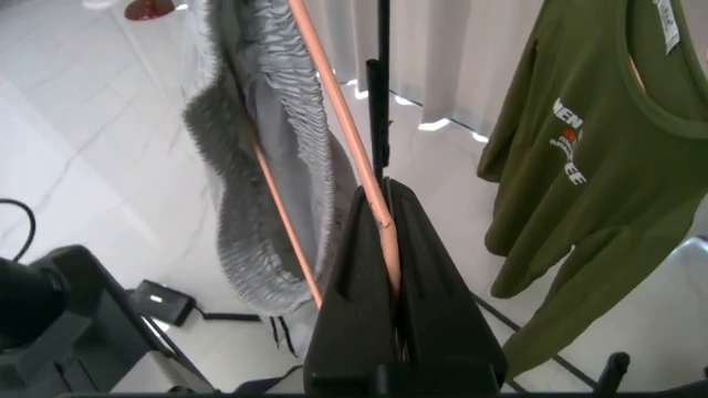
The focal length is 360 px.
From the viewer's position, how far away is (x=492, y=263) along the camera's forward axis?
1218 mm

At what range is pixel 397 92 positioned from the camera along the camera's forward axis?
5.755ft

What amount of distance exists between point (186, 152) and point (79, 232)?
0.530 m

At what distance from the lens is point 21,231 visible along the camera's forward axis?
4.673 ft

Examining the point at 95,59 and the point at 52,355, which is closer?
the point at 52,355

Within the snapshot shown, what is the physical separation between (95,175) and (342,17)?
51.49 inches

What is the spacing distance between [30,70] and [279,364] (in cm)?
240.3

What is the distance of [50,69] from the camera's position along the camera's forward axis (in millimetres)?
2130

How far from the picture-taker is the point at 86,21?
2475 millimetres

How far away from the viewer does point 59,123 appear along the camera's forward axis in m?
1.817

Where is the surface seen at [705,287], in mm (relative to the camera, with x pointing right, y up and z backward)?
(1118, -285, -1117)

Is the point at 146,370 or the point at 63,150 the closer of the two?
the point at 146,370

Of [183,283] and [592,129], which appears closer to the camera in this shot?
[592,129]

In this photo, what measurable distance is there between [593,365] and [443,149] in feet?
3.017

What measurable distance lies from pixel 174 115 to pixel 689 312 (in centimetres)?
220.5

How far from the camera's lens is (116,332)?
408mm

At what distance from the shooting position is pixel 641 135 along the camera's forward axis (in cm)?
35.9

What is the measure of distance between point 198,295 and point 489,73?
132.5cm

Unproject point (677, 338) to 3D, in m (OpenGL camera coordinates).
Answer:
(0.949, -0.411, -1.027)

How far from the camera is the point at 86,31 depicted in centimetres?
238.7

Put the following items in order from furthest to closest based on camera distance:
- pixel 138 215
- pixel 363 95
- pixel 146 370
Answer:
pixel 363 95, pixel 138 215, pixel 146 370

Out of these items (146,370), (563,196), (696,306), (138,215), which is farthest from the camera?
(138,215)

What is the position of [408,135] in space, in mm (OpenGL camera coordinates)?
(259, 282, -1615)
